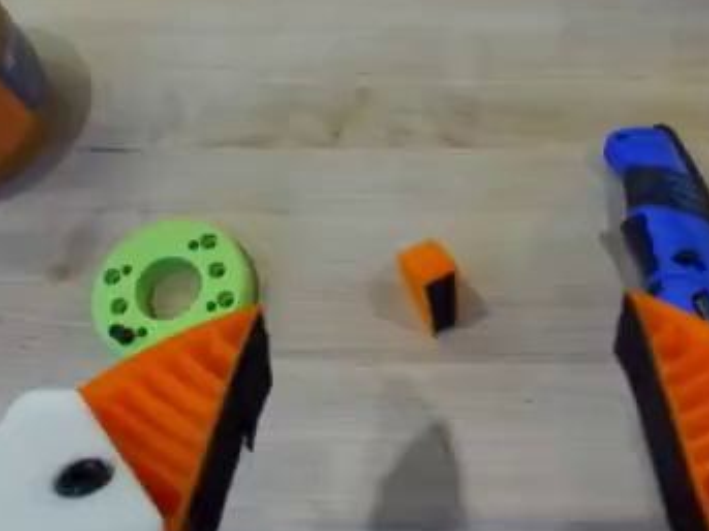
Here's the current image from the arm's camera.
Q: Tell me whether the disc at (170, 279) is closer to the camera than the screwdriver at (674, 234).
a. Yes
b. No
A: b
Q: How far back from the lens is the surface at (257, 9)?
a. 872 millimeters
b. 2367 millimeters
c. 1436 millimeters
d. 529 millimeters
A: d
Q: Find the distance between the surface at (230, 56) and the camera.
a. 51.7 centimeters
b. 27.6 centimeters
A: a
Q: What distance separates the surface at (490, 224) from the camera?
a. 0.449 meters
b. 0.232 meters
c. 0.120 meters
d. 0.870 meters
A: a
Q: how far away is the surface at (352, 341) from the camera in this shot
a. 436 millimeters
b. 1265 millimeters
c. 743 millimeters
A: a
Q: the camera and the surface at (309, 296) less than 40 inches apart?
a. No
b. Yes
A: b
